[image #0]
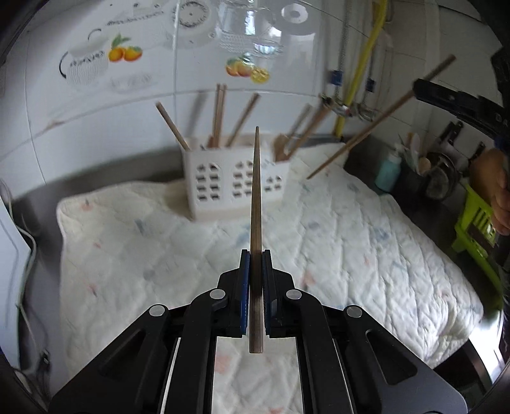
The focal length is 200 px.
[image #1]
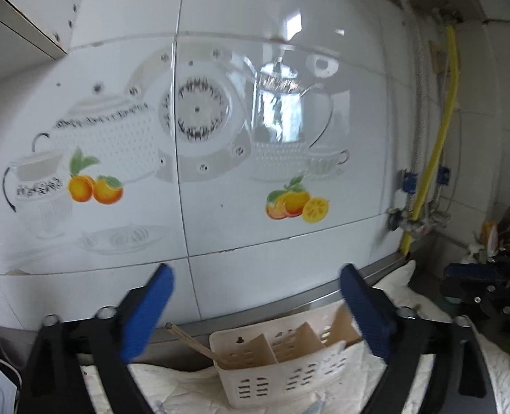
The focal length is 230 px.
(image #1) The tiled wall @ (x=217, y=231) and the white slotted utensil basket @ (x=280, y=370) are 6.9 inches apart.
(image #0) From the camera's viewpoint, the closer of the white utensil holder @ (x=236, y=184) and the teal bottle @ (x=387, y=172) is the white utensil holder.
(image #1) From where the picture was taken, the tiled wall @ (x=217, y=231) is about 10.1 inches away.
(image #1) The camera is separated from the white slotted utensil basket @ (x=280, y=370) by 7.7 inches.
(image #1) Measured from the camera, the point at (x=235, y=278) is 11.3 inches away.
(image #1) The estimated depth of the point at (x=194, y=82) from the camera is 7.8 inches.
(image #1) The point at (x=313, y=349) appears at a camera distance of 9.8 inches.
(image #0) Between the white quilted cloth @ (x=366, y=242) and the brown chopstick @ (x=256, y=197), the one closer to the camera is the brown chopstick.
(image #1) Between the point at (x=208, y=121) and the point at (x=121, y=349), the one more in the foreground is the point at (x=121, y=349).
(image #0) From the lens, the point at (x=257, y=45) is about 11.8 inches away.
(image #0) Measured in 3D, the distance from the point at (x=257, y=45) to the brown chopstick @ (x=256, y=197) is 13.5 inches.
